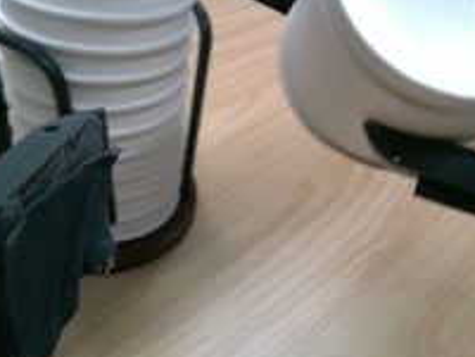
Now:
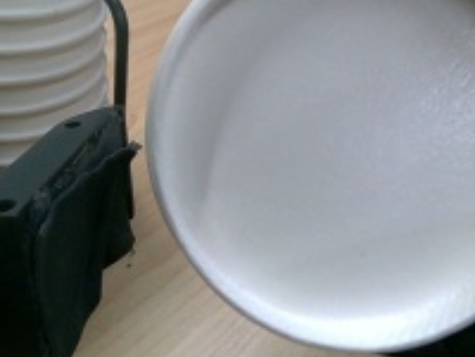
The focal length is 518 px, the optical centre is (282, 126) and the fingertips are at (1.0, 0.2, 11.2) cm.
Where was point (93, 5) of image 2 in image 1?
[184, 15]
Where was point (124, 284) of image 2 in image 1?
[190, 284]
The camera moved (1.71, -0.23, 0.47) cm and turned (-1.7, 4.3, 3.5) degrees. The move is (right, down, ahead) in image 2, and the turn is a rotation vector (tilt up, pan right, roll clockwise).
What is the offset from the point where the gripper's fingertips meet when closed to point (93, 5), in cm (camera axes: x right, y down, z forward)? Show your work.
Same point in image 1: (184, 15)
Lens distortion: small
With the camera's turn undone = (184, 15) rotated by (1.7, -4.3, -3.5) degrees = (135, 4)
Parallax in x = 135 − 93 = 42 px
Pixels from centre = 135 − 282 = -147 px
Depth = (focal length × move right − pixels from centre × move ahead) / parallax = (518 × 1.71 − (-147) × 0.47) / 42 = (885.78 − (-69.09)) / 42 = 954.87 / 42 = 22.7 cm
Right of the camera = (x − centre x) × depth / focal length = (93 − 282) × 22.7 / 518 = -8.3 cm
Down from the camera = (y − centre y) × depth / focal length = (5 − 126) × 22.7 / 518 = -5.3 cm
Offset = (right, down, depth) − fingertips = (-8.3, -5.3, 22.7) − (1.0, 0.2, 11.2) = (-9.3, -5.5, 11.5) cm
Would the fingertips close on that exact spot? no
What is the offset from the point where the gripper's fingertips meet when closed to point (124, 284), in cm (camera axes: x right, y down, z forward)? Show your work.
Same point in image 1: (190, 284)
Lens distortion: small
With the camera's turn undone = (190, 284) rotated by (1.7, -4.3, -3.5) degrees = (160, 276)
Parallax in x = 160 − 124 = 36 px
Pixels from centre = 160 − 282 = -122 px
Depth = (focal length × move right − pixels from centre × move ahead) / parallax = (518 × 1.71 − (-122) × 0.47) / 36 = (885.78 − (-57.34)) / 36 = 943.12 / 36 = 26.2 cm
Right of the camera = (x − centre x) × depth / focal length = (124 − 282) × 26.2 / 518 = -8.0 cm
Down from the camera = (y − centre y) × depth / focal length = (284 − 126) × 26.2 / 518 = 8.0 cm
Offset = (right, down, depth) − fingertips = (-8.0, 8.0, 26.2) − (1.0, 0.2, 11.2) = (-9.0, 7.8, 15.0) cm
Would the fingertips close on that exact spot? no
